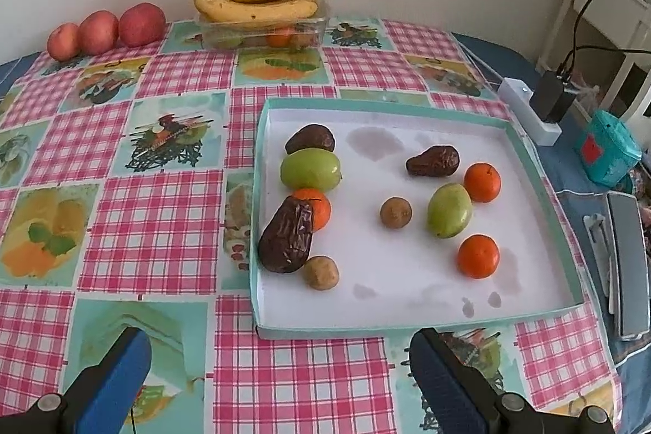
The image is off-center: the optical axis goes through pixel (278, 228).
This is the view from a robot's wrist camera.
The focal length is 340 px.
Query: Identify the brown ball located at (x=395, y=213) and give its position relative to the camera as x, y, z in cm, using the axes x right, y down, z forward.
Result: [9.4, -1.9, 26.2]
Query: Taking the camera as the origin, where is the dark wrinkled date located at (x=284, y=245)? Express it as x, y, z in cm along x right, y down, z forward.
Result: [0.4, 0.6, 23.6]
